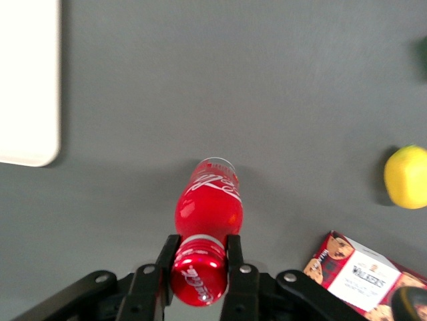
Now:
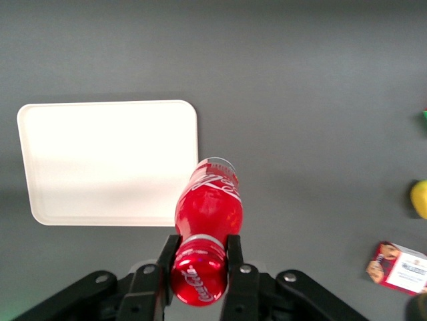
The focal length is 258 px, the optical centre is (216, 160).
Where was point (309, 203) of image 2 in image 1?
[233, 159]
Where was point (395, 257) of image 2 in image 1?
[346, 257]
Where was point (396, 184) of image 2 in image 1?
[367, 150]
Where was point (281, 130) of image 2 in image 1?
[202, 31]
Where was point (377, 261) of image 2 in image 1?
[318, 260]
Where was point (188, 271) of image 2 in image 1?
moved
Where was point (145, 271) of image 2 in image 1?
on the gripper
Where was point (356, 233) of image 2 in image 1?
[297, 216]
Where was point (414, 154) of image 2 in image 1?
[401, 106]
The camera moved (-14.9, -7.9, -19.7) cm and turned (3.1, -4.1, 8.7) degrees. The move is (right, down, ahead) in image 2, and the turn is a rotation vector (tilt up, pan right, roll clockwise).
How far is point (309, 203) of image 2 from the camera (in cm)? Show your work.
In image 1: (233, 159)
Lens distortion: small
Corrected for the turn = (233, 159) rotated by (-3.1, 4.1, -8.7) degrees = (252, 169)
Disparity in x = 252 − 309 = -57 px
Pixels from centre = 252 − 216 = 36 px
Depth = (focal length × move right − pixels from centre × move ahead) / disparity = (258 × (-14.9) − 36 × (-19.7)) / (-57) = (-3844.2 − (-709.2)) / (-57) = -3135 / (-57) = 55.0 cm
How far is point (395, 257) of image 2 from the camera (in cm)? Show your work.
In image 1: (346, 257)
Lens distortion: small
Corrected for the turn = (346, 257) rotated by (-3.1, 4.1, -8.7) degrees = (388, 254)
Disparity in x = 388 − 395 = -7 px, too small to triangulate
Depth ≈ 51.8 cm
